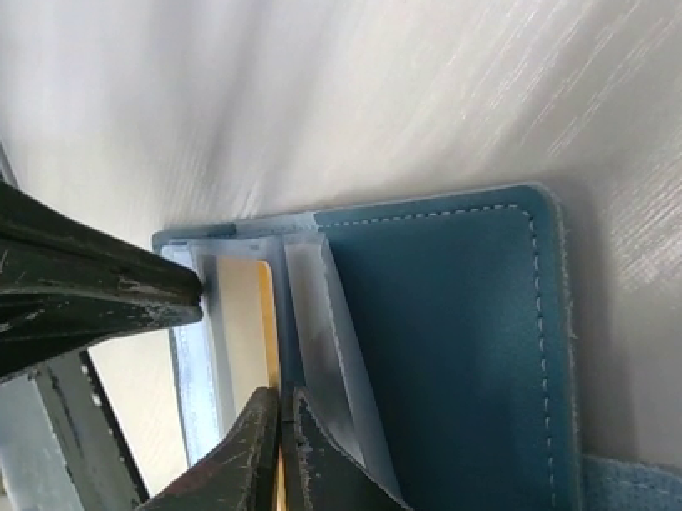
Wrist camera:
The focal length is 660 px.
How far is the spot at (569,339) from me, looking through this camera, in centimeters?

About 9.9cm

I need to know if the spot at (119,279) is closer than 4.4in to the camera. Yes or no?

No

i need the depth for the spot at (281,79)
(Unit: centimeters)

About 14.7cm

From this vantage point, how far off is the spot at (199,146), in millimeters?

About 186mm

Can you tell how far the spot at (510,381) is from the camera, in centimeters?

About 10.8cm

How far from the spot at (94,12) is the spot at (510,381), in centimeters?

About 19.7cm

